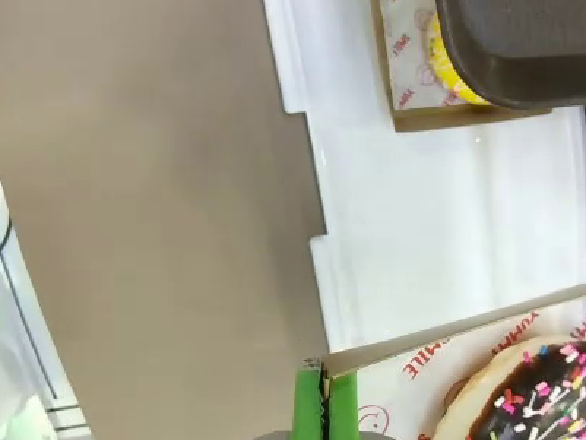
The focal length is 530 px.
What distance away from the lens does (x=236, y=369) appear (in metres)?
0.466

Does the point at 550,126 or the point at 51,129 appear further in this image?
the point at 550,126

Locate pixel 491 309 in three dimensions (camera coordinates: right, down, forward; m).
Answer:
(0.191, 0.084, 0.481)

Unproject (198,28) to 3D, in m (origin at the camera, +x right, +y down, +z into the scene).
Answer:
(-0.074, -0.151, 0.394)

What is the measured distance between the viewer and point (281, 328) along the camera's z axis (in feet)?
1.513

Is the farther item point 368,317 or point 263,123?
point 368,317

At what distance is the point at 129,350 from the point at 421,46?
36.1cm

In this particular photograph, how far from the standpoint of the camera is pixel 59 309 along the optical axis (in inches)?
17.03

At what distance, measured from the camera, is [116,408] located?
462 mm

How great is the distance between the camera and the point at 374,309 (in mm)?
459

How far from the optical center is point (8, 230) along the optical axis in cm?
55.8

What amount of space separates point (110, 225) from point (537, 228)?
14.95 inches

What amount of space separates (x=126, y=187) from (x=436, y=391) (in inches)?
12.46

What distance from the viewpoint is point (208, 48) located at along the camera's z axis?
0.399m

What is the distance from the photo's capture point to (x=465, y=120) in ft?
1.353

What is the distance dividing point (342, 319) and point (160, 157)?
0.207 meters

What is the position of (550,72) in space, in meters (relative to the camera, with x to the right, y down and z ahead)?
(0.110, -0.066, 0.205)

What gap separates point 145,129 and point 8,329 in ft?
1.181

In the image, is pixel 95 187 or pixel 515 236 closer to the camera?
pixel 95 187

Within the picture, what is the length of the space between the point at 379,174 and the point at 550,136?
6.55 inches

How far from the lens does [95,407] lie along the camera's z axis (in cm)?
45.9
